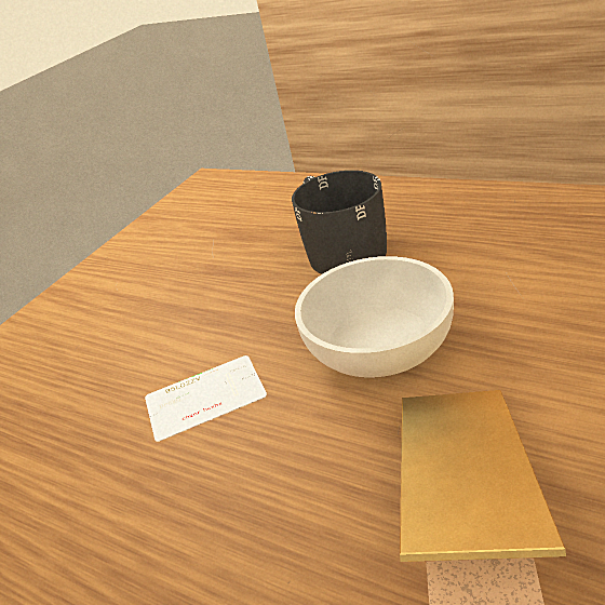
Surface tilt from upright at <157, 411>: 90°
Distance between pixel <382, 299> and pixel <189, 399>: 0.172 meters
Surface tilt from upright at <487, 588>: 90°
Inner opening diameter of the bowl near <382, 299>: 0.107 meters
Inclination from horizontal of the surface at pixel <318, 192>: 89°
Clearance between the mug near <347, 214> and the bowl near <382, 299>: 0.041 meters
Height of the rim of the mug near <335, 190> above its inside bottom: 0.061 meters
